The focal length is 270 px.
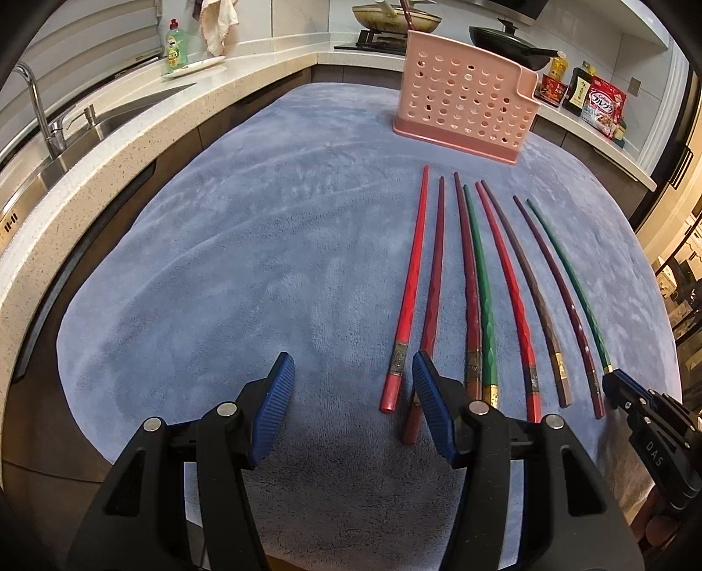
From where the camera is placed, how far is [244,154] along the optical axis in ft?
0.84

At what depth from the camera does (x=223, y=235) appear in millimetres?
185

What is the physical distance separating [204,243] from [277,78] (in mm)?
471

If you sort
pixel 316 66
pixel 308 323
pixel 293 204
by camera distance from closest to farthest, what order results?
1. pixel 308 323
2. pixel 293 204
3. pixel 316 66

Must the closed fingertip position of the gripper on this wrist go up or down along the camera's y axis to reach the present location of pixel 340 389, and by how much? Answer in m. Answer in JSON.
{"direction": "down", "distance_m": 0.020}

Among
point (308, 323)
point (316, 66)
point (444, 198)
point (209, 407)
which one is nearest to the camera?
point (209, 407)

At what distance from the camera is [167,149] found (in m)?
0.25

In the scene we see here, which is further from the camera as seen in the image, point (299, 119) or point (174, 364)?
point (299, 119)

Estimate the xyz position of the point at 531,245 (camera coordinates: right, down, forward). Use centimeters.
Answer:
(16.9, -3.7, 21.2)

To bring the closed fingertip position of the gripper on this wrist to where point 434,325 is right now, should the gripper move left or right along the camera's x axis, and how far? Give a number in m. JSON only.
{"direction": "right", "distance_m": 0.049}

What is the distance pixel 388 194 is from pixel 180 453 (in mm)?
229

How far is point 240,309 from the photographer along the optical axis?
0.15m

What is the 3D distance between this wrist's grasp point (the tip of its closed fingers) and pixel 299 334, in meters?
0.04

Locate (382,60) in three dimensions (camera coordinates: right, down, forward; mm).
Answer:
(83, -609, 542)

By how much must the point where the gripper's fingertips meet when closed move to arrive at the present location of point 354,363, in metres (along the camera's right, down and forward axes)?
(0.002, 0.008, 0.012)

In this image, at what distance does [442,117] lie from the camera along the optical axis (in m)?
0.28

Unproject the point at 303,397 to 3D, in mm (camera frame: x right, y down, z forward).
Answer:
(-25, 58, 129)

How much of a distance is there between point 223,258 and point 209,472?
15.2 centimetres

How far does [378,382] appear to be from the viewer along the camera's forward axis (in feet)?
0.45

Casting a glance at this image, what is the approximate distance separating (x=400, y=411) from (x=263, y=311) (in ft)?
0.32

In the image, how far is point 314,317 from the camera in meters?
0.16

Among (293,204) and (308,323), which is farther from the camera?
(293,204)

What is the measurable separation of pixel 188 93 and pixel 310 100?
20.9 centimetres

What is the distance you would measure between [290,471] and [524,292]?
0.652 feet

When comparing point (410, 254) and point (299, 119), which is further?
point (299, 119)

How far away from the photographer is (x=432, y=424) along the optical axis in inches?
3.36

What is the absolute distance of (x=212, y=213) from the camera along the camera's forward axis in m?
0.20
